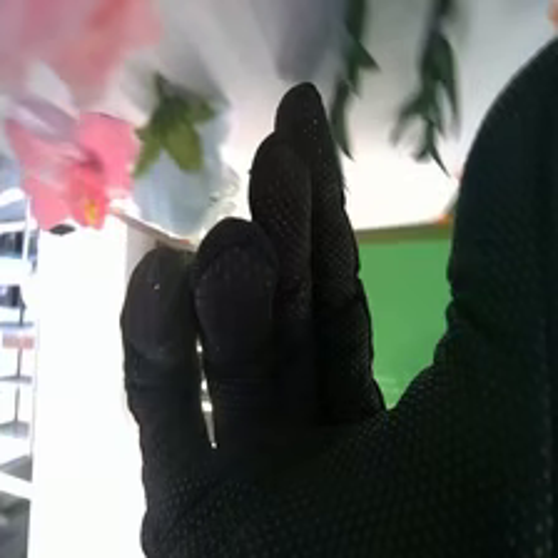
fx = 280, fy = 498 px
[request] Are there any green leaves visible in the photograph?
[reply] Yes, there are.
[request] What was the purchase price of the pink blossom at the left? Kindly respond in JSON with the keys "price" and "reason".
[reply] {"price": null, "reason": "The price cannot be determined from the photograph."}
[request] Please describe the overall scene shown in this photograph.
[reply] A dark, textured hand-like shape with several fingers fills much of the foreground. Behind it are pink blossoms, green leaves and hanging greenery against a pale surface, along with a plain green area. A bright white area and what appear to be shelves are visible at the left.
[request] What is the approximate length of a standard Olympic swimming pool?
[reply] Approximately 50 metres.
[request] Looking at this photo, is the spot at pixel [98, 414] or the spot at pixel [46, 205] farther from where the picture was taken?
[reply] The spot at pixel [98, 414] is the more distant one.
